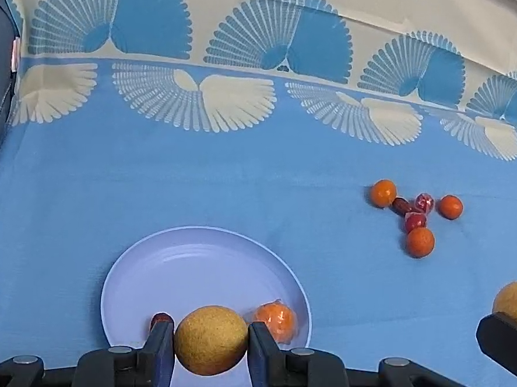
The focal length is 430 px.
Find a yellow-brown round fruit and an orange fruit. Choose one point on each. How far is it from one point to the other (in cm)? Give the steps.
Yellow-brown round fruit: pixel (211, 340), depth ≈ 13.6 cm
Orange fruit: pixel (421, 240), depth ≈ 51.5 cm
Difference across the image ≈ 27.0 cm
Depth difference = 51.5 - 13.6 = 37.9 cm
Distance = √(difference across the image² + depth difference²) = √(27.0² + 37.9²) = 46.5 cm
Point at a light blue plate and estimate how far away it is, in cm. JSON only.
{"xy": [182, 269], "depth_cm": 45.0}
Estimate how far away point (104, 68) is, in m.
0.669
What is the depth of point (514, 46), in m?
0.757
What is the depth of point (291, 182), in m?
0.587
